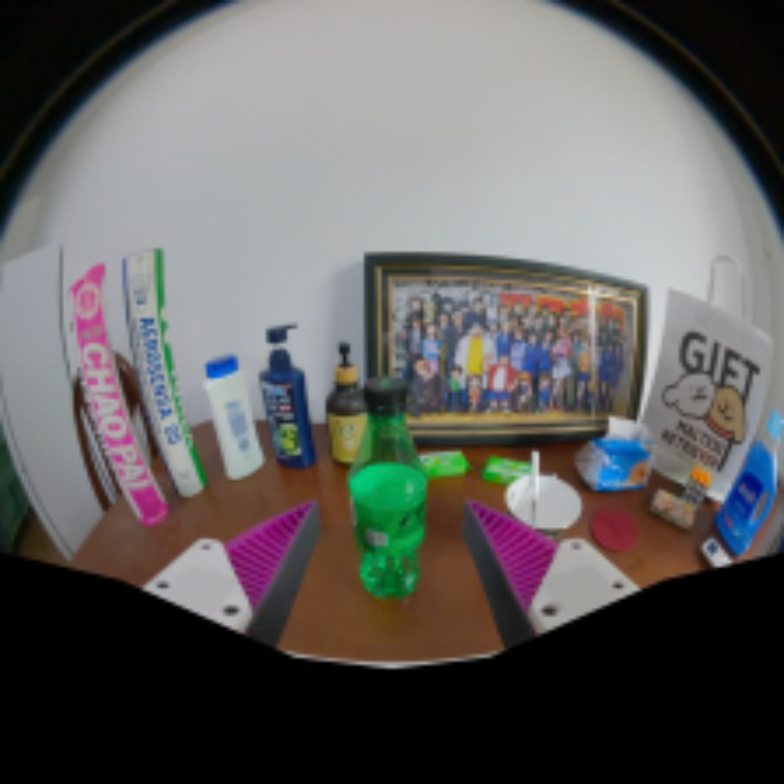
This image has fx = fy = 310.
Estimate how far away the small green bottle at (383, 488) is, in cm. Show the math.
Real size ≈ 5.7 cm
Edge pixels: (351, 488), (425, 488)
Apparent size = 425 - 351 = 74 px
Depth = focal length · real size / apparent size = 310 · 5.7 / 74 = 23.9 cm
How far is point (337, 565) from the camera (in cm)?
32.8
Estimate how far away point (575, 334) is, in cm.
52.1
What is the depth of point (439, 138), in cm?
44.6
